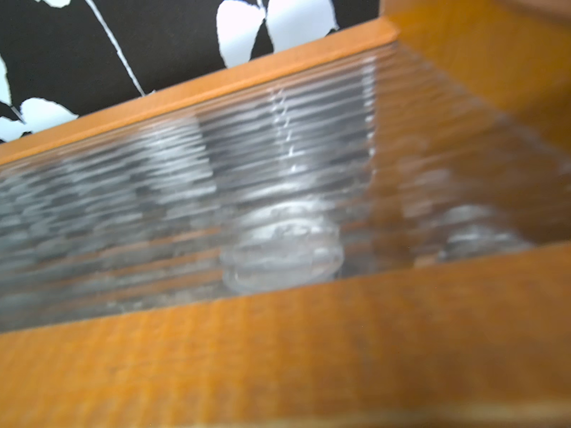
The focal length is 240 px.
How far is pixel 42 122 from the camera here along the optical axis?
375 millimetres

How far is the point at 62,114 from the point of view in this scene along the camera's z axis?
1.198 ft

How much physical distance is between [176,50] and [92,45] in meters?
0.115

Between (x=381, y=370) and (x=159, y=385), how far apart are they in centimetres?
4.7

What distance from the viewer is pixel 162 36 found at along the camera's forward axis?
292 millimetres

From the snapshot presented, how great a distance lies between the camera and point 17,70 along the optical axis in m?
0.320

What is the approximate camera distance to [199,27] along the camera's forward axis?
0.935 feet

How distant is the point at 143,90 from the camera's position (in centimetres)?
33.6

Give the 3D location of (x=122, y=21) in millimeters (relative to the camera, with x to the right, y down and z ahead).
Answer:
(-201, -221, 281)

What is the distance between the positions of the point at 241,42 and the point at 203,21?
0.048 metres

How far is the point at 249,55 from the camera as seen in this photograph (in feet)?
0.999

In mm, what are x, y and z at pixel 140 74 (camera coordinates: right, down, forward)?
(-205, -183, 322)

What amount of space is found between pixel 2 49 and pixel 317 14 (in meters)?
0.429

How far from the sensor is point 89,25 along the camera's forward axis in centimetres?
28.4

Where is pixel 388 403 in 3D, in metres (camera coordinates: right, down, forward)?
(0.018, 0.032, 0.044)

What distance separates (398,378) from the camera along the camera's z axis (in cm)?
4.7
